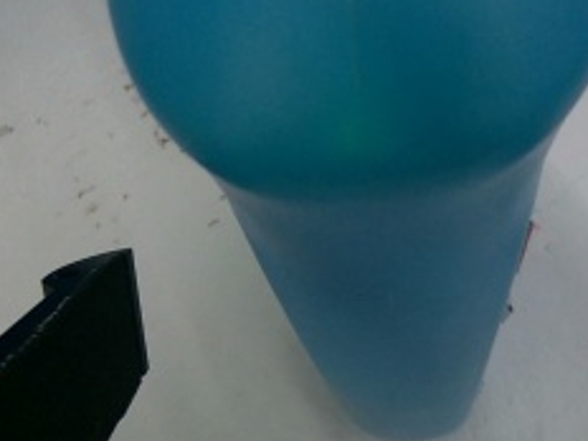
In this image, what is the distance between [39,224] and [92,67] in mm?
92

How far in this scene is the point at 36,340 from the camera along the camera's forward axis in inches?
2.83

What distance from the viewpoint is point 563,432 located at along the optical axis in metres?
0.168

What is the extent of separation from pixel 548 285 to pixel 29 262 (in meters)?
0.209

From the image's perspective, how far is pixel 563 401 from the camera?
0.173 meters

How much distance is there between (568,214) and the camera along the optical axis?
0.666 feet

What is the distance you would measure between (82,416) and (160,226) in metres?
0.159

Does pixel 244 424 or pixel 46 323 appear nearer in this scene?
pixel 46 323

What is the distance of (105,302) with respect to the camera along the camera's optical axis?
0.091 m

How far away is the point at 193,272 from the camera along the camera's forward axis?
0.222 meters

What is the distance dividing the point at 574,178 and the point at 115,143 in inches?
7.93

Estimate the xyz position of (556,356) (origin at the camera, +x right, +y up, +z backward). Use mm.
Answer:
(90, -46, -180)

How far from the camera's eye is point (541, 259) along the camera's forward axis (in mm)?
197

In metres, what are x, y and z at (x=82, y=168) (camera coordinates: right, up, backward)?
(-0.096, 0.024, -0.260)

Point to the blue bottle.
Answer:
(373, 160)

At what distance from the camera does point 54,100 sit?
287 mm

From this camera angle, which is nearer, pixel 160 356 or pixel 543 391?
pixel 543 391
